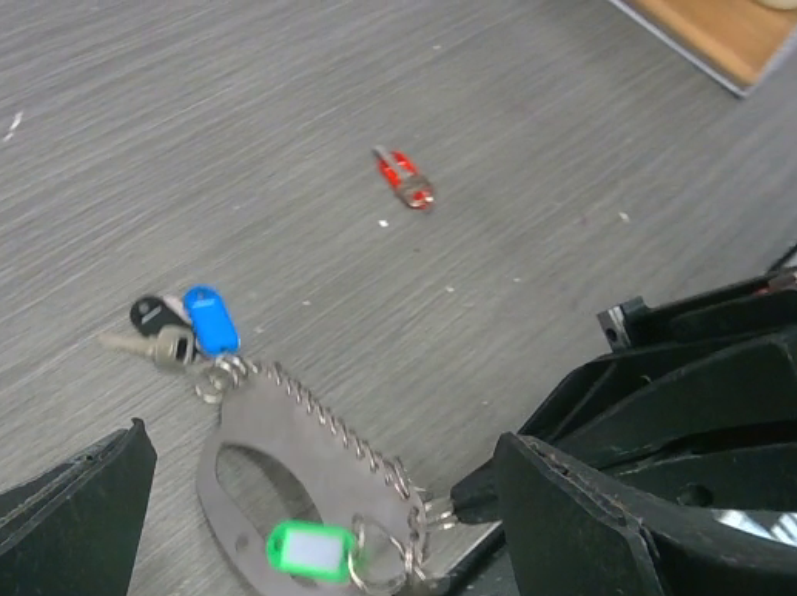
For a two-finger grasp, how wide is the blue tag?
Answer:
about 0.8 inches
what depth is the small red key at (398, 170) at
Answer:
about 16.3 inches
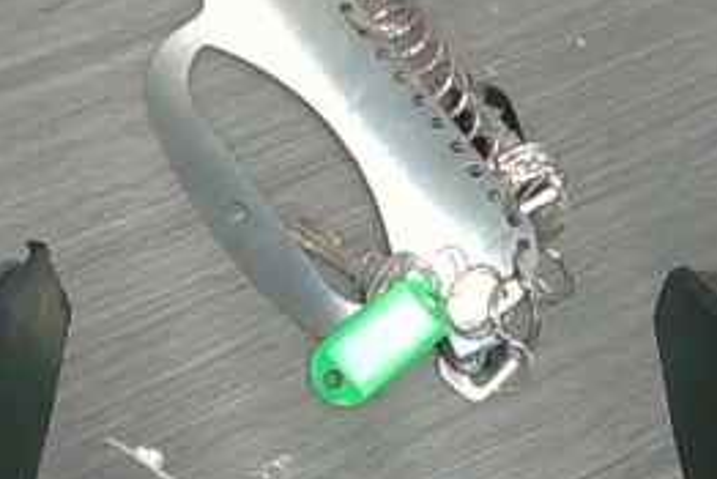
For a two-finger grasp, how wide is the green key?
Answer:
about 0.9 inches
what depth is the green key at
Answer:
about 13.0 inches
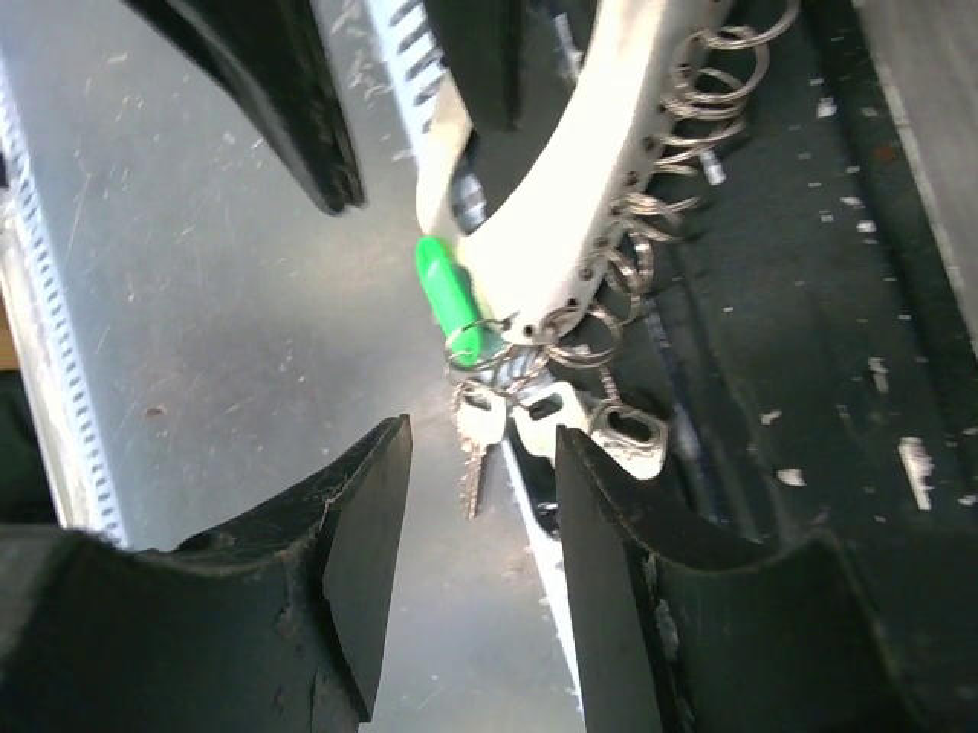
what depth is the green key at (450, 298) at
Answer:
about 8.1 inches
